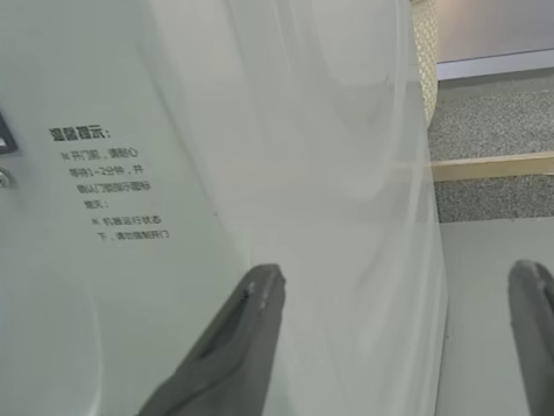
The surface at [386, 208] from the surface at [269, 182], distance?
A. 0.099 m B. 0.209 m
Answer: B
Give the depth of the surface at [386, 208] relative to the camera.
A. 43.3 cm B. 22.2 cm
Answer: A
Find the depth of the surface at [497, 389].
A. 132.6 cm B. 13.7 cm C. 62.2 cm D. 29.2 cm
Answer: C
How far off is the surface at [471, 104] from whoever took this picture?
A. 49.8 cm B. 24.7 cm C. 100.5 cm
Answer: C
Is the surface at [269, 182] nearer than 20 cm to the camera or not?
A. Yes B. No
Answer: B
